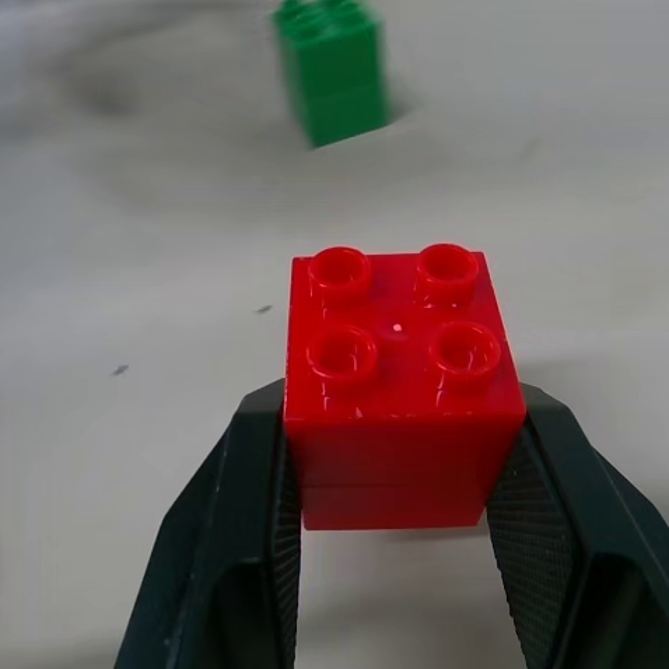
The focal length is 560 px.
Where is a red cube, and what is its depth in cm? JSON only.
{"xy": [405, 409], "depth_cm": 7.1}
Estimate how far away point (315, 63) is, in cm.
18.0
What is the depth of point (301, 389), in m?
0.074
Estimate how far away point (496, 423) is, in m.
0.072
